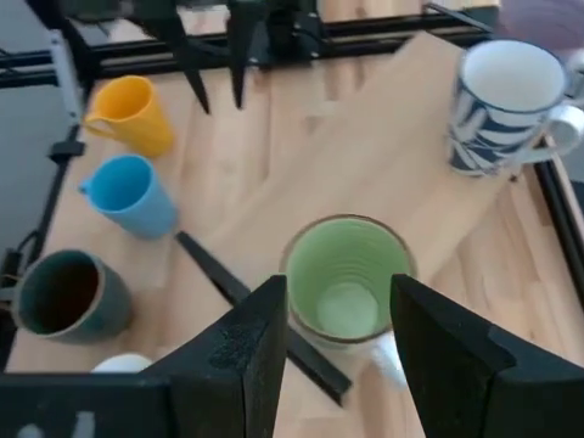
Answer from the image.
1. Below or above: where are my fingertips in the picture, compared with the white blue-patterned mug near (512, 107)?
Below
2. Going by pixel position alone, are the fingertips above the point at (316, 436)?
Yes
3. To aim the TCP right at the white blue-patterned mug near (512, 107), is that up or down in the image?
Up
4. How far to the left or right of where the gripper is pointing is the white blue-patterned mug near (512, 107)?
Right 153 millimetres
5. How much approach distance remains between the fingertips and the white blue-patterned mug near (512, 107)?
About 226 millimetres
